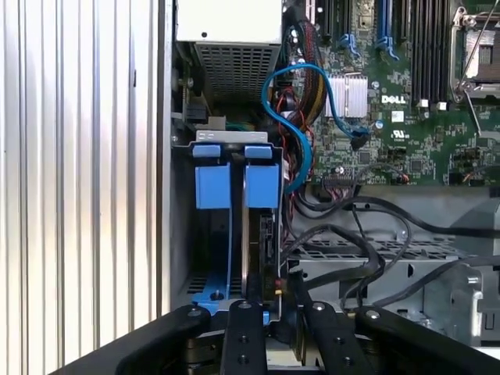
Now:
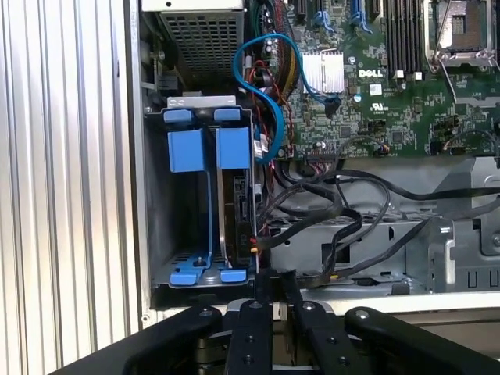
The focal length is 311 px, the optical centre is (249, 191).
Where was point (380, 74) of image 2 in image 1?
[402, 101]
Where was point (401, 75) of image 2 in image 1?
[425, 104]
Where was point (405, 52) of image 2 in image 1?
[430, 81]
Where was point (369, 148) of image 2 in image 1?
[387, 175]
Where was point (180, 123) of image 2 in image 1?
[209, 158]
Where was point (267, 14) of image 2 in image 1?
[293, 34]
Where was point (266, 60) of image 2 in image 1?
[288, 81]
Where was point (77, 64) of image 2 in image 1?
[93, 73]
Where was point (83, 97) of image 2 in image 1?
[98, 107]
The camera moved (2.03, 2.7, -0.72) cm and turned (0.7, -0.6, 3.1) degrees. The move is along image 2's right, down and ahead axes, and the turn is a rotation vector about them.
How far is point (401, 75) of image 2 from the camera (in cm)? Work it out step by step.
Same point in image 1: (425, 104)
Lens distortion: small
Corrected for the turn = (425, 104) rotated by (-0.7, 0.6, -3.1) degrees = (424, 98)
Shift in x = 424 - 401 = 23 px
Pixels from centre = 424 - 249 = 175 px
Depth = (focal length * move right - pixels from centre * move ahead) / shift = (311 * 2.03 - 175 * (-0.72)) / 23 = (631.33 - (-126)) / 23 = 757.33 / 23 = 32.9 cm
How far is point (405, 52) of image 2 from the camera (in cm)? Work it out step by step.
Same point in image 1: (430, 81)
Lens distortion: small
Corrected for the turn = (430, 81) rotated by (-0.7, 0.6, -3.1) degrees = (427, 75)
Shift in y = 75 - 52 = 23 px
Pixels from centre = 75 - 191 = -116 px
Depth = (focal length * move down - pixels from centre * move ahead) / shift = (311 * 2.7 - (-116) * (-0.72)) / 23 = (839.7 - 83.52) / 23 = 756.18 / 23 = 32.9 cm
